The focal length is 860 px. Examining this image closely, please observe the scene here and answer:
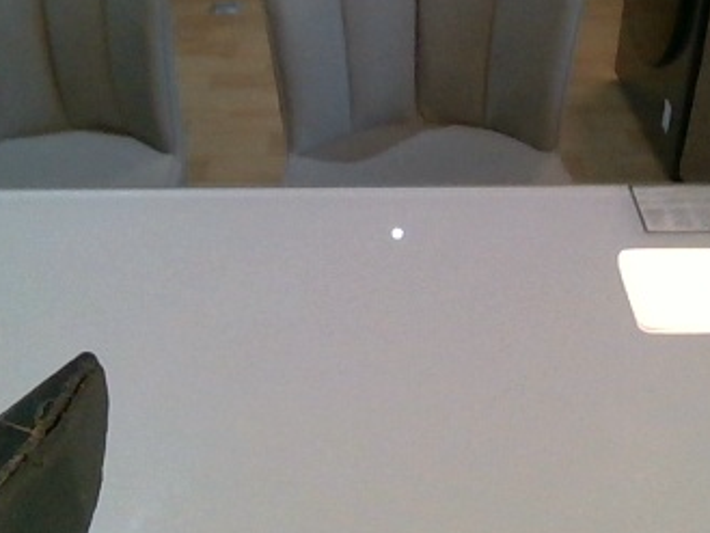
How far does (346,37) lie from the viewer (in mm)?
1294

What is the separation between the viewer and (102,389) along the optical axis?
102mm

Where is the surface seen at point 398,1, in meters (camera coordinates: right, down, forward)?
(0.065, -0.399, 1.264)

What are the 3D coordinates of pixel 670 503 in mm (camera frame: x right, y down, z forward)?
(185, 139, 507)

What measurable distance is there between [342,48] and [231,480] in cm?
90.2

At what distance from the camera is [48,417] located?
0.088 meters

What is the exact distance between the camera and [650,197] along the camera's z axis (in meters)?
0.760

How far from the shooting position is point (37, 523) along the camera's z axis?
86 millimetres

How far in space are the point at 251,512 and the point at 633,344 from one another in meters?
0.293

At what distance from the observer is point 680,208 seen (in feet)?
2.439

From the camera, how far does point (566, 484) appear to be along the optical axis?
521 millimetres

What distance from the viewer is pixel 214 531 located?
500 mm

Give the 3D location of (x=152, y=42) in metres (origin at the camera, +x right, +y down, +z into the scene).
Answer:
(-0.305, -0.339, 1.283)

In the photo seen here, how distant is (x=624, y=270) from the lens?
680 millimetres

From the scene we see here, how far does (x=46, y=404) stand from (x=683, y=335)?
1.959ft
